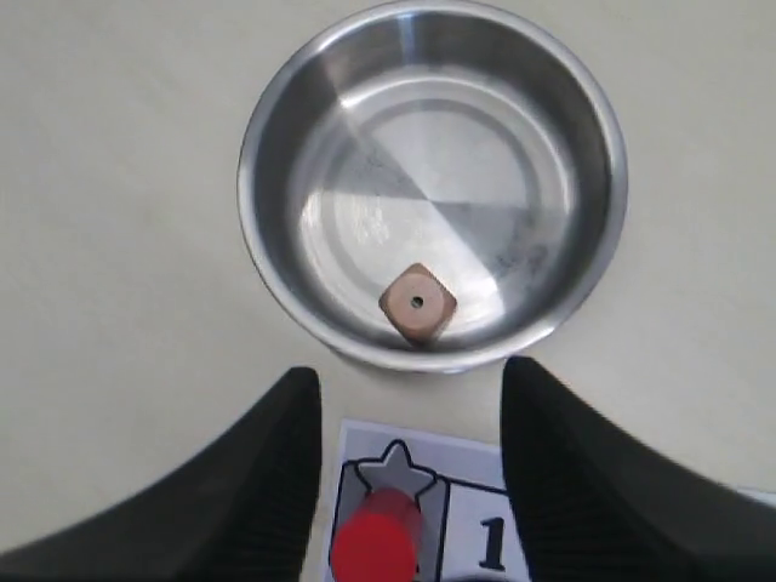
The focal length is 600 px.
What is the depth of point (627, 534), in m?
0.059
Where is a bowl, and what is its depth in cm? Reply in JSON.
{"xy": [432, 133], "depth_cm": 32.2}
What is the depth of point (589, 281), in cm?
27.2
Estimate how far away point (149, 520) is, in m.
0.064
